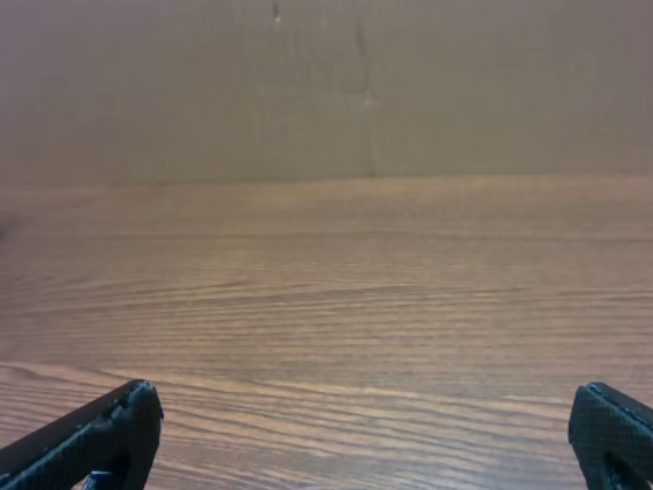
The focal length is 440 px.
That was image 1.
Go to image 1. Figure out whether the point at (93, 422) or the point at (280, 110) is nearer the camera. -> the point at (93, 422)
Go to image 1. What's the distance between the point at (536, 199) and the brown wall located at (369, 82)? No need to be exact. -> 25 cm
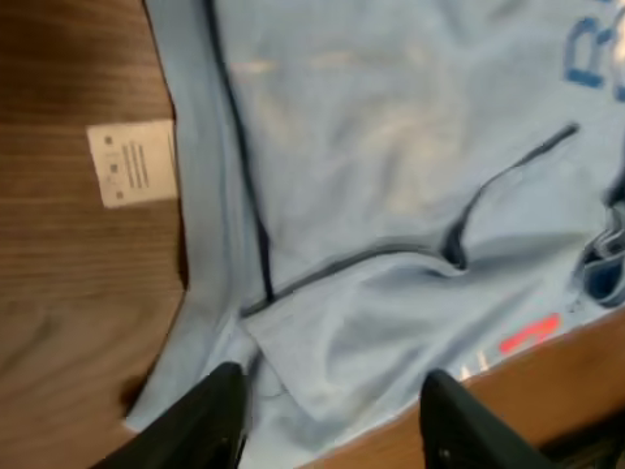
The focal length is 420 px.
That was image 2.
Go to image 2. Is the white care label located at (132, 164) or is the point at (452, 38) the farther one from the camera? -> the point at (452, 38)
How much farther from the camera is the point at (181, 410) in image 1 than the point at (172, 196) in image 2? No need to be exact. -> 18 cm
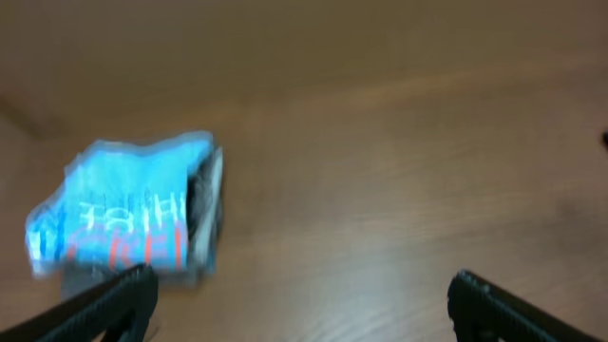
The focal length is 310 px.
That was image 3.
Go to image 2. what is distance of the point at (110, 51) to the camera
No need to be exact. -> 12 cm
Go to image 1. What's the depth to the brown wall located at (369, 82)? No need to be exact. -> 55 cm
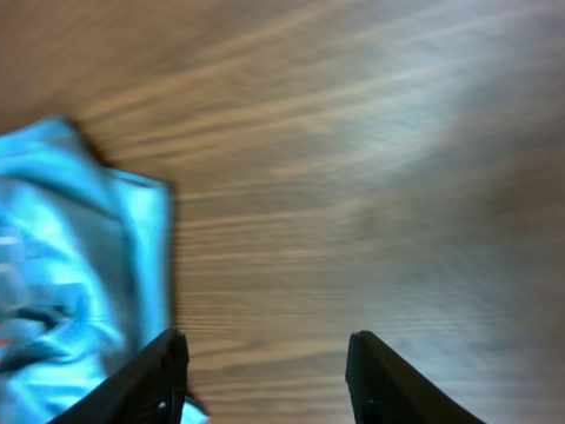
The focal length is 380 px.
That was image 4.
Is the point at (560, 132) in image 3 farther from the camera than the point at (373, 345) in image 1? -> yep
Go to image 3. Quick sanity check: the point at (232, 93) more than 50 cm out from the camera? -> yep
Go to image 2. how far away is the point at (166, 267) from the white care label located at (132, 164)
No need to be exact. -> 4 cm
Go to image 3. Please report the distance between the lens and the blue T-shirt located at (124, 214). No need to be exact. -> 47 cm
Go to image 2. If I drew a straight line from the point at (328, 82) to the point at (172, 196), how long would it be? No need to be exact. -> 7 cm
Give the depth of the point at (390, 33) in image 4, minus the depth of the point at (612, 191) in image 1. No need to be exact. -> -33 cm
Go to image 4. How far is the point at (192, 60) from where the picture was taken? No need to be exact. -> 20 cm
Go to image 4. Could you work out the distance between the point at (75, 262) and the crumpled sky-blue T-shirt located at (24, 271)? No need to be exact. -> 8 cm
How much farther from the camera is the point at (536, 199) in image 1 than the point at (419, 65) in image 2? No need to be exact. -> 34 cm
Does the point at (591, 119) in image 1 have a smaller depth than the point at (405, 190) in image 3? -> yep
